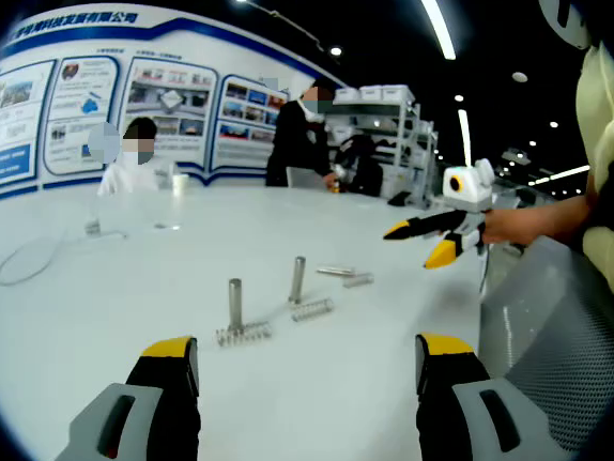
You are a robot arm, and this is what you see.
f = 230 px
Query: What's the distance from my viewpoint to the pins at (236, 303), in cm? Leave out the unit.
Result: 19
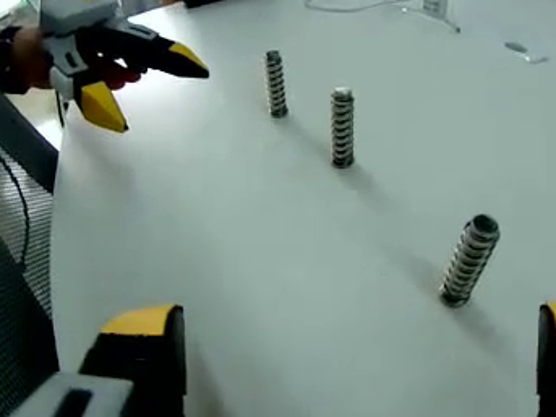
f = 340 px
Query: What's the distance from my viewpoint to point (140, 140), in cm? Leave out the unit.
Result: 30
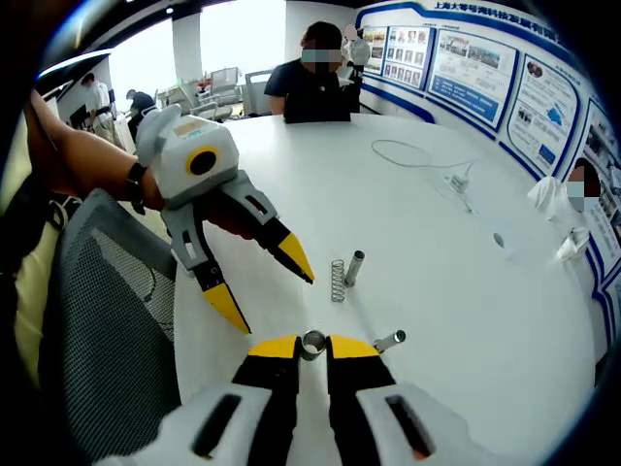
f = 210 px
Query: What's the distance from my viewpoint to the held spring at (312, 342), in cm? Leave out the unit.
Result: 12
